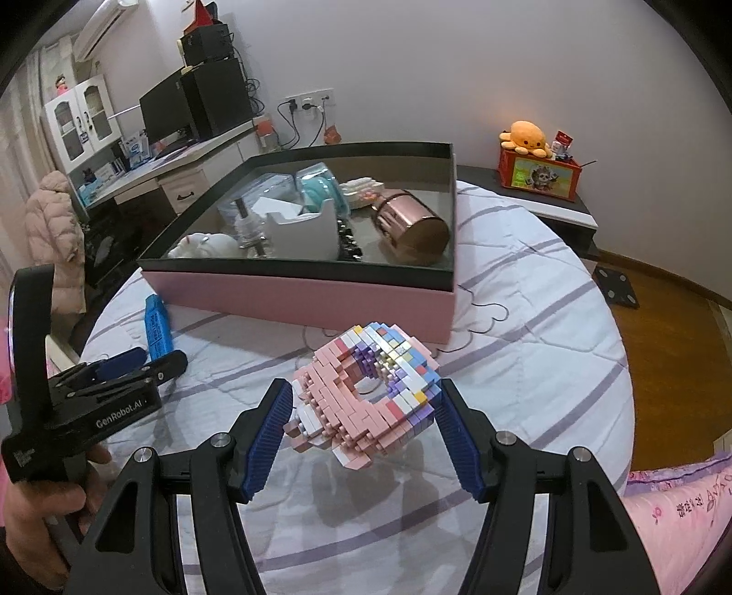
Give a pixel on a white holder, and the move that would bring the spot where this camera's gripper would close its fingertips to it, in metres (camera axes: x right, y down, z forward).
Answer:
[299, 231], offset (-0.046, -0.097, 0.070)

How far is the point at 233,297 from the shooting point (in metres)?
0.195

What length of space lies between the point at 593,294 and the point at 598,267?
144.3 centimetres

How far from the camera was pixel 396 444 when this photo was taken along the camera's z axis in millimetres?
93

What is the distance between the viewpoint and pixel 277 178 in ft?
1.025

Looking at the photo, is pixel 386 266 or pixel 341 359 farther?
pixel 386 266

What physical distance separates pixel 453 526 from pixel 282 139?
1555 mm

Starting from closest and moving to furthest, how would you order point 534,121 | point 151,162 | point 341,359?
point 341,359
point 534,121
point 151,162

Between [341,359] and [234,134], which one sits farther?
[234,134]

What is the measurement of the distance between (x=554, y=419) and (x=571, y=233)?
1.018 meters

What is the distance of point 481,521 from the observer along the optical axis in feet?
0.331

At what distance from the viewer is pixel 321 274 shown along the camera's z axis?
0.507 ft

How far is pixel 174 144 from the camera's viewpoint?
1.163m

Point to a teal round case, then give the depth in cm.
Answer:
(320, 190), 24.6 cm

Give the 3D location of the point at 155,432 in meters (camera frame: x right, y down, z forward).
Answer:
(-0.150, 0.087, 0.153)

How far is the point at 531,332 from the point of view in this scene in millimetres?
166

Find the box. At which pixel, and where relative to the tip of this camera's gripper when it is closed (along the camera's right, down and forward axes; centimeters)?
[298,297], offset (-4.0, -4.7, 4.3)

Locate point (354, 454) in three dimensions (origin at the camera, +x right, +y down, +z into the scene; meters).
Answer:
(-0.002, 0.050, 0.091)

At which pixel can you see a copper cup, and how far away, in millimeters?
(412,224), 186 millimeters

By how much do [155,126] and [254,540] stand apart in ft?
6.354

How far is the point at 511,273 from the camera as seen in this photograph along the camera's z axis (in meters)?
0.203

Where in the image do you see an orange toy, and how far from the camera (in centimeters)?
(526, 134), 73.5 centimeters
